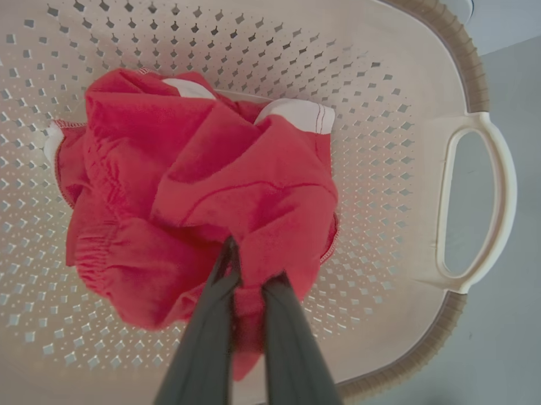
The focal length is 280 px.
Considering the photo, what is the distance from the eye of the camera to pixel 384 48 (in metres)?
0.19

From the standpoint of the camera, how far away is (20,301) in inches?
5.78

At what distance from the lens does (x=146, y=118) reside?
15.3 centimetres

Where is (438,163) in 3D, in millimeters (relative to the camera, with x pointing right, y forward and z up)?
(114, 194, 26)

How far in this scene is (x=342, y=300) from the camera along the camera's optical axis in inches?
8.72

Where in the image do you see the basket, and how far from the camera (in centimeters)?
(382,85), 20.6 centimeters

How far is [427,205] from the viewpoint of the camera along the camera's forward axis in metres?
0.20

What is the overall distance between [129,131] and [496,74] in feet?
1.80

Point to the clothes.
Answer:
(203, 185)

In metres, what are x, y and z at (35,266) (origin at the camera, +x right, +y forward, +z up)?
(-0.156, 0.165, -0.043)

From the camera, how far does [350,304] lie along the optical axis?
218 millimetres

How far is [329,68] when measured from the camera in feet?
0.71

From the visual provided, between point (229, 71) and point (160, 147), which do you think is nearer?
point (160, 147)

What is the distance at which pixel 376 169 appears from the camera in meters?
0.23

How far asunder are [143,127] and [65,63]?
86mm

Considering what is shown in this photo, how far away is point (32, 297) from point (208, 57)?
0.677 ft

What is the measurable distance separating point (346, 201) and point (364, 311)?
94 mm

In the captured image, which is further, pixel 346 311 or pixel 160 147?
pixel 346 311
